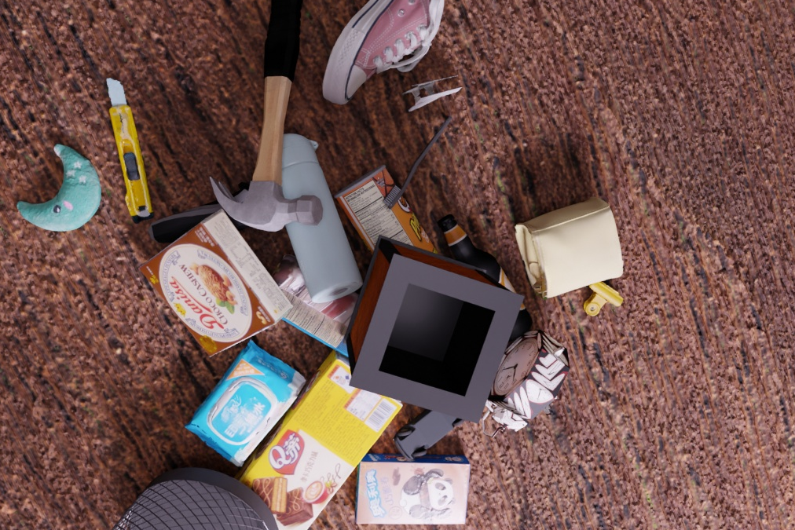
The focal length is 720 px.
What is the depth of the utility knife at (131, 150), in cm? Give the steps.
Opposite edges: (112, 78), (139, 220)
Physical span across the line of sight: about 17.9 cm
Span in the image = sqrt((139 - 112)^2 + (220 - 78)^2) = 145 px
Depth = focal length * physical span / span in the image = 720 * 17.9 / 145 = 88.9 cm
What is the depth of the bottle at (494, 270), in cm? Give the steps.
Opposite edges: (445, 215), (524, 334)
Physical span across the line of sight: about 18.7 cm
Span in the image = sqrt((524 - 445)^2 + (334 - 215)^2) = 143 px
Depth = focal length * physical span / span in the image = 720 * 18.7 / 143 = 94.2 cm
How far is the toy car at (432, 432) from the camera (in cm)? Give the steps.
Opposite edges: (406, 459), (456, 418)
Physical span across the line of sight: about 8.9 cm
Span in the image = sqrt((456 - 406)^2 + (459 - 418)^2) = 65 px
Depth = focal length * physical span / span in the image = 720 * 8.9 / 65 = 98.6 cm
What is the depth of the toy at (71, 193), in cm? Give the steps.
Opposite edges: (88, 159), (43, 229)
Physical span across the line of sight: about 10.1 cm
Span in the image = sqrt((88 - 43)^2 + (229 - 159)^2) = 83 px
Depth = focal length * physical span / span in the image = 720 * 10.1 / 83 = 87.6 cm
